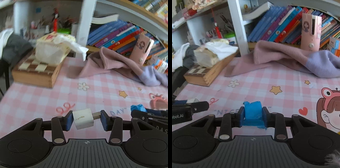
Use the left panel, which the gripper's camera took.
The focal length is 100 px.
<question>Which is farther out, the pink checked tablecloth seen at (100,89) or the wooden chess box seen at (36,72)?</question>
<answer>That would be the pink checked tablecloth.</answer>
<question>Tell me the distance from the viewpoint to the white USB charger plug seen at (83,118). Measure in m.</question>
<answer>Depth: 0.124 m.</answer>
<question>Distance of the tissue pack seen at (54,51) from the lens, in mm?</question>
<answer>Depth: 254 mm.</answer>
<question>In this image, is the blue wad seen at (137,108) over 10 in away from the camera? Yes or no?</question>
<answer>No.</answer>
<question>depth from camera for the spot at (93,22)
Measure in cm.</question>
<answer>That's 36.4 cm.</answer>
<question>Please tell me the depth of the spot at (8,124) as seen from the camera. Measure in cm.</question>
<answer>Close to 16.8 cm.</answer>
